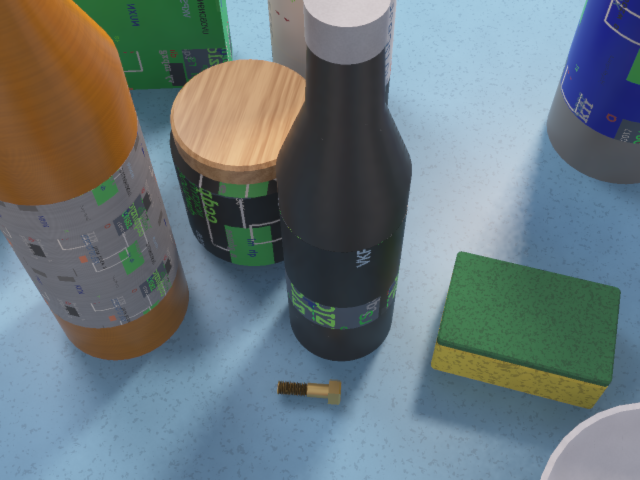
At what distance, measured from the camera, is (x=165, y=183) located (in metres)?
0.521

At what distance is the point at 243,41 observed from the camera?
1.944 ft

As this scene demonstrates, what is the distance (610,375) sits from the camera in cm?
40.4

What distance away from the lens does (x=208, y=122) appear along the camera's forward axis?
0.424 metres

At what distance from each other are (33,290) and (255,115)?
0.175m

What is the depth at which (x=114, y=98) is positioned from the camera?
31.6cm

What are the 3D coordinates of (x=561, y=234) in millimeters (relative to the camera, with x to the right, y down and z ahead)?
(149, -3, 496)

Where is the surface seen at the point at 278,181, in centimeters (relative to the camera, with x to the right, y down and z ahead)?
(-1.8, -2.5, 34.7)

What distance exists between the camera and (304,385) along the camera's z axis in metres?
0.434

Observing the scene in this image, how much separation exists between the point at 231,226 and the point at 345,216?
0.417ft

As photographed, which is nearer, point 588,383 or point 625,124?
point 588,383

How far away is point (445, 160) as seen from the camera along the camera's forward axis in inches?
20.82

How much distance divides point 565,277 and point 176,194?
24.5 centimetres

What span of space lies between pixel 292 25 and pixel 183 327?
18.3 cm

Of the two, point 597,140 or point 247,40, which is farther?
point 247,40

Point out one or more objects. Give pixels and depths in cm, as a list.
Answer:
- bolt (313,390): 43.1 cm
- sponge (528,330): 41.9 cm

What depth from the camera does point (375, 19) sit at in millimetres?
268

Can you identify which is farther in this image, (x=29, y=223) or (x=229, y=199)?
(x=229, y=199)
